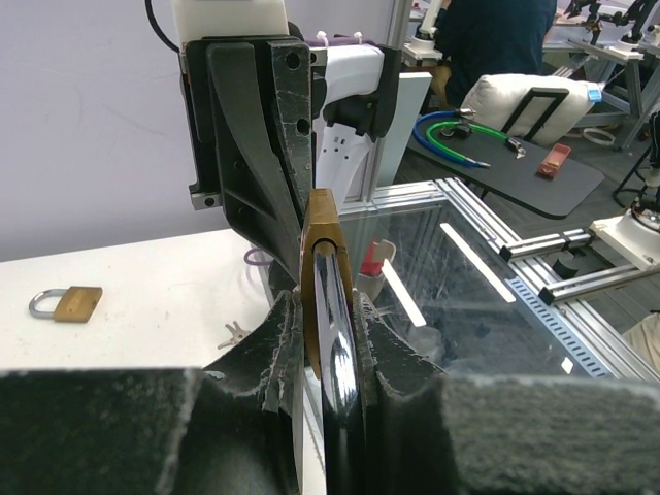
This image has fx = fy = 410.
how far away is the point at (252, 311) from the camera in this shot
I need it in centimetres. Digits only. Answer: 68.6
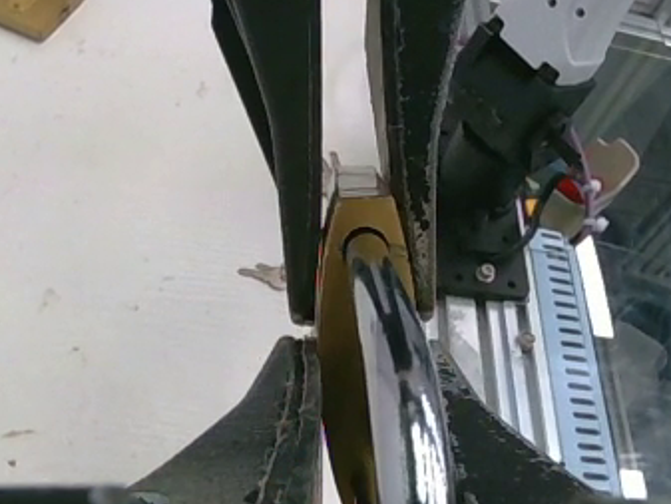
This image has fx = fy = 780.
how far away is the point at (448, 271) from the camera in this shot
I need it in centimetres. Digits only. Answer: 54.6
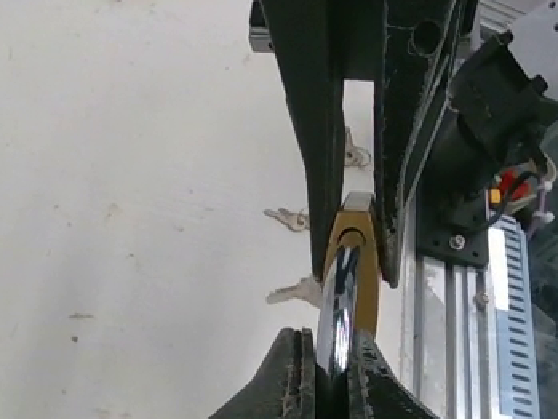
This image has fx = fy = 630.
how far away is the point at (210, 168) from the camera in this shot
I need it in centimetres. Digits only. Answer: 51.8
